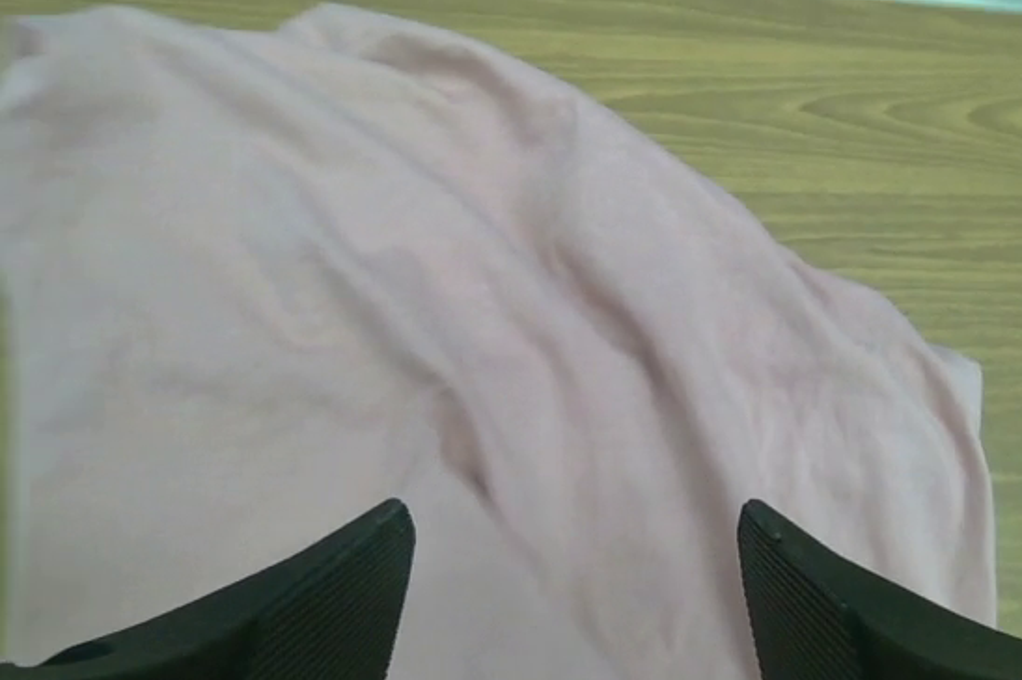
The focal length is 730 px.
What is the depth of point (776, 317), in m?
0.333
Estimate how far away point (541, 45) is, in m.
0.338
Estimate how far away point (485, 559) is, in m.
0.295
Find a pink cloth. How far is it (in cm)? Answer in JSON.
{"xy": [332, 263], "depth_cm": 30.4}
